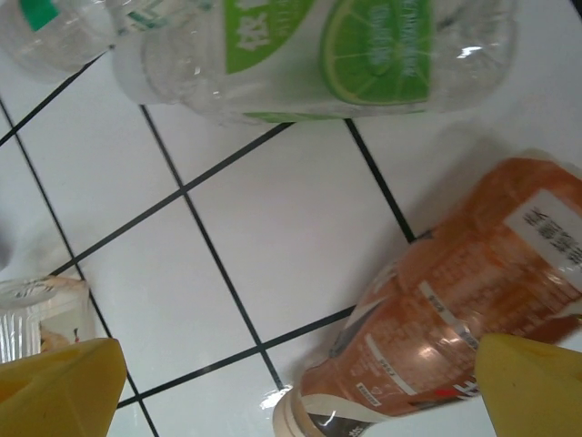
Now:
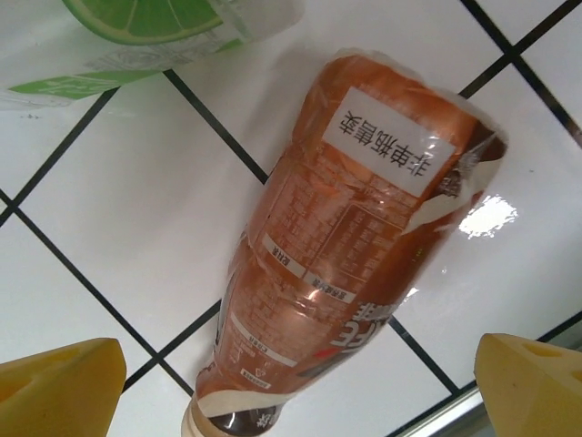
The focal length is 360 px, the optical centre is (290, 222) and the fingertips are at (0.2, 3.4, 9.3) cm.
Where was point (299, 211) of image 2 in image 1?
[465, 273]
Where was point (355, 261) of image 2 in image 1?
[504, 327]
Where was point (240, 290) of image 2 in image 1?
[384, 319]
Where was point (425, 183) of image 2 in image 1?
out of view
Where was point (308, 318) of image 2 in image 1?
[445, 360]
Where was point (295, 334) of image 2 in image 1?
[426, 369]
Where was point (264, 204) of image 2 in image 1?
[424, 254]
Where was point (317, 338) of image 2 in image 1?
[446, 379]
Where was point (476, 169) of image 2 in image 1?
out of view
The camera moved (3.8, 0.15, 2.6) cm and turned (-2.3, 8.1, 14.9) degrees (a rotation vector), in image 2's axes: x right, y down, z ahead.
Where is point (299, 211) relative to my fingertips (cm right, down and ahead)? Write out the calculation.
In image 1: (465, 273)
Lens distortion: small
Without the rotation = (465, 273) rotated by (2.3, -8.1, -14.9) degrees = (411, 218)
Shift in x = 411 - 299 = 112 px
Pixels from centre = 411 - 290 = 121 px
Depth = (focal length * move right - pixels from centre * move ahead) / shift = (360 * 3.8 - 121 * 2.6) / 112 = (1368 - 314.6) / 112 = 1053.4 / 112 = 9.4 cm
Right of the camera = (x - centre x) * depth / focal length = (299 - 290) * 9.4 / 360 = 0.2 cm
Down from the camera = (y - centre y) * depth / focal length = (211 - 222) * 9.4 / 360 = -0.3 cm
From the fingertips = (right, down, depth) - fingertips = (0.2, -0.3, 9.4) - (0.2, 3.4, 9.3) = (0.0, -3.7, 0.1) cm
Between the fingers? no
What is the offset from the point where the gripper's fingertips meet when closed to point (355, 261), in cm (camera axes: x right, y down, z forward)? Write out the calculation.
In image 1: (504, 327)
Lens distortion: small
Without the rotation = (504, 327) rotated by (2.3, -8.1, -14.9) degrees = (455, 257)
Shift in x = 455 - 355 = 100 px
Pixels from centre = 455 - 290 = 165 px
Depth = (focal length * move right - pixels from centre * move ahead) / shift = (360 * 3.8 - 165 * 2.6) / 100 = (1368 - 429) / 100 = 939 / 100 = 9.4 cm
Right of the camera = (x - centre x) * depth / focal length = (355 - 290) * 9.4 / 360 = 1.7 cm
Down from the camera = (y - centre y) * depth / focal length = (261 - 222) * 9.4 / 360 = 1.0 cm
From the fingertips = (right, down, depth) - fingertips = (1.7, 1.0, 9.4) - (0.2, 3.4, 9.3) = (1.5, -2.4, 0.1) cm
Between the fingers? no
